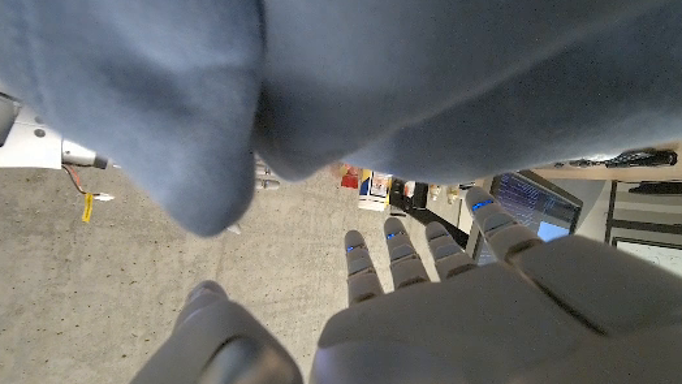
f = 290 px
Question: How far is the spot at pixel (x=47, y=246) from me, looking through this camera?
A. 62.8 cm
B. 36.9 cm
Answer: A

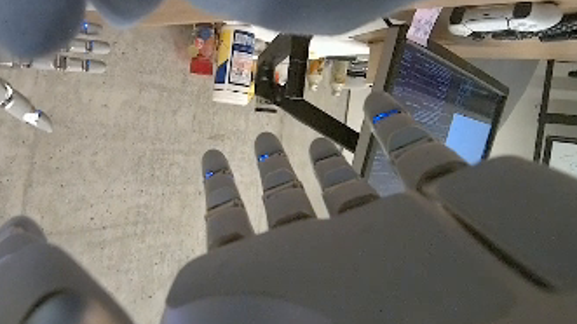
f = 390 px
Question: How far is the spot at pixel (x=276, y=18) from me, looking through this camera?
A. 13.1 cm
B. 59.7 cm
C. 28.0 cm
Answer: A

